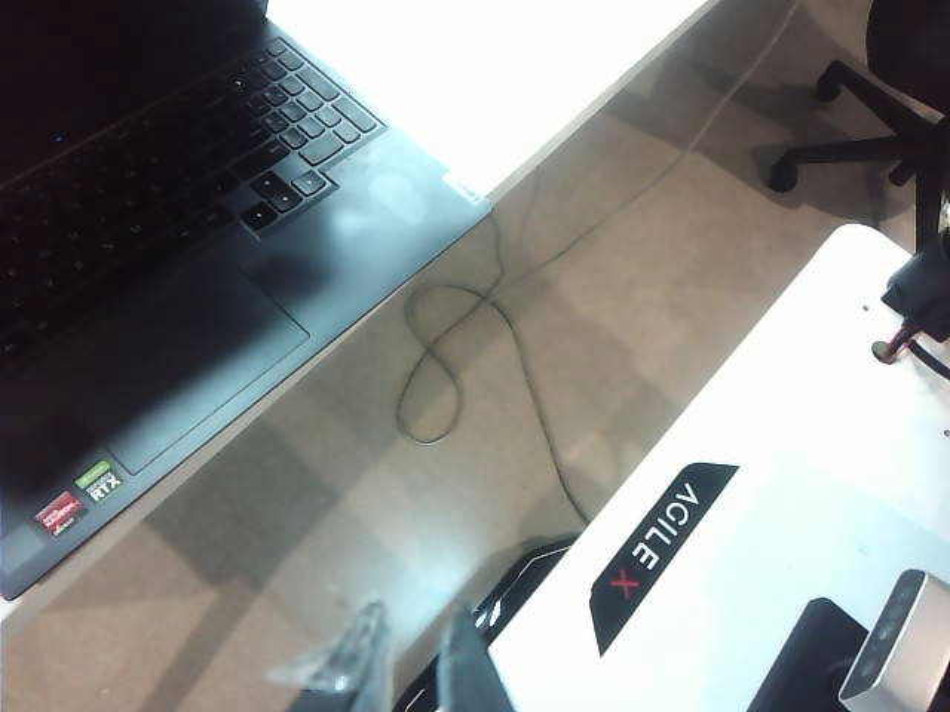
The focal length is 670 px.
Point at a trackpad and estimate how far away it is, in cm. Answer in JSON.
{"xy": [183, 352], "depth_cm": 38.3}
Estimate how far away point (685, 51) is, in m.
1.780
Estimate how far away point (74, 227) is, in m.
0.405
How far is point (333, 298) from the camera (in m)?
0.416
